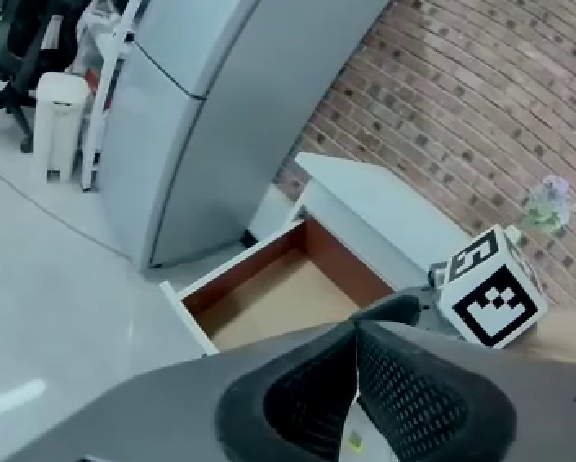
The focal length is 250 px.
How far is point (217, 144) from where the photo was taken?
0.761 metres

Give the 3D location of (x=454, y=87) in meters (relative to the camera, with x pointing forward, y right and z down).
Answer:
(0.683, 0.599, -0.541)

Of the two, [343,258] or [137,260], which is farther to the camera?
[137,260]

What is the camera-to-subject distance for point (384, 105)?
2.809ft

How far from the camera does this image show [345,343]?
0.322 feet

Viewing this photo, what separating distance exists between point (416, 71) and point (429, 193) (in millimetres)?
501

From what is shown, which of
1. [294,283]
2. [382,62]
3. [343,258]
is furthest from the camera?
[382,62]

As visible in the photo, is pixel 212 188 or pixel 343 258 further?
pixel 212 188

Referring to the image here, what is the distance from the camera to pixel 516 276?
130mm

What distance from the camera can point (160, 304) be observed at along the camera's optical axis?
0.906m

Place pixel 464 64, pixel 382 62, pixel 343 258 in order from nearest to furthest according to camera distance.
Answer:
pixel 343 258, pixel 464 64, pixel 382 62

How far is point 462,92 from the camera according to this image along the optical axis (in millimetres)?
670

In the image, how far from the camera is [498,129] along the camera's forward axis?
2.053 feet

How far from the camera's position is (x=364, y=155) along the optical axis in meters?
0.951

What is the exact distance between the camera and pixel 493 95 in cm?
60.5

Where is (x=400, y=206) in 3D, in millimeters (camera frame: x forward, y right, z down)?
(550, 270, -57)

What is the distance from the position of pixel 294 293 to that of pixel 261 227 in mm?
760

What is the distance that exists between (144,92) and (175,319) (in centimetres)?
76.5

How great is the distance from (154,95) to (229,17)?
13.13 inches

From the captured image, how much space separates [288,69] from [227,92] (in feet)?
0.725

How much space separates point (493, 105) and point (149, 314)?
145.7 cm

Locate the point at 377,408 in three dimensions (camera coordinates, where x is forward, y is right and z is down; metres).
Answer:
(0.091, 0.034, 0.079)
